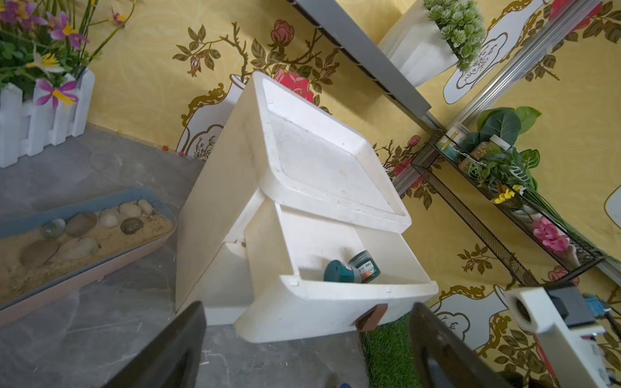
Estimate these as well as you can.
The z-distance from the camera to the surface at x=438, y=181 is 80.4 cm.
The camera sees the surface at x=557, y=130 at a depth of 63.8 cm.
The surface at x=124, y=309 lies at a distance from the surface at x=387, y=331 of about 50.0 cm.
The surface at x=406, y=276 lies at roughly 36.4 cm from the camera.
